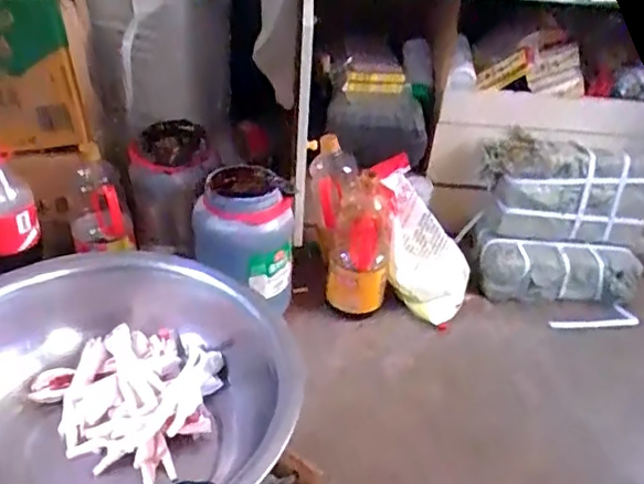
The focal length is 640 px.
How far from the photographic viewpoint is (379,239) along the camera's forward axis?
3.623ft

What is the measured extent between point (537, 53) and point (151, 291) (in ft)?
2.968

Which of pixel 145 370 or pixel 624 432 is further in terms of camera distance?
pixel 624 432

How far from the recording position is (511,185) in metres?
1.229

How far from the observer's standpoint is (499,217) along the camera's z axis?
1.254 meters

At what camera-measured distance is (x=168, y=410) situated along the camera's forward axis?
614 mm

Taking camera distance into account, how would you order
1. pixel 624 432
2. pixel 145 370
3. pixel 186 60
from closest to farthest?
pixel 145 370
pixel 624 432
pixel 186 60

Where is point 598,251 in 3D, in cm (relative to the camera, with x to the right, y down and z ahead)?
(54.4, 1.9, 126.4)

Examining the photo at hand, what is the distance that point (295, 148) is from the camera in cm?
106.0

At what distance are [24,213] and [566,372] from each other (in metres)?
0.946

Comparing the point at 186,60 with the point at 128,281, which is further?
the point at 186,60

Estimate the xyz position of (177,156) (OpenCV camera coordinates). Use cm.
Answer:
(-27.5, -16.3, 120.9)

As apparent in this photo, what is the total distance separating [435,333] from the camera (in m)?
1.173

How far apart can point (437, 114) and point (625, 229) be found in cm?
43.8

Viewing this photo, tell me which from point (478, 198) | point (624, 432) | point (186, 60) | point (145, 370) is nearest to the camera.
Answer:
point (145, 370)

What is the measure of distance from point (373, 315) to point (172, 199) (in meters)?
0.455

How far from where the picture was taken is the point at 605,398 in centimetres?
108.3

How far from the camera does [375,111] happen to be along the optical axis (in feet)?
4.091

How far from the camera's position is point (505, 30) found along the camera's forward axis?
48.39 inches

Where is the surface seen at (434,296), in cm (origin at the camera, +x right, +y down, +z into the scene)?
(20.5, 10.0, 116.5)

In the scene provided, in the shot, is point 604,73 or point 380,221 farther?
point 604,73

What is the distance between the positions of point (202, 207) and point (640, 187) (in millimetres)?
831

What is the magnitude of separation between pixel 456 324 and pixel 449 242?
15.4 centimetres
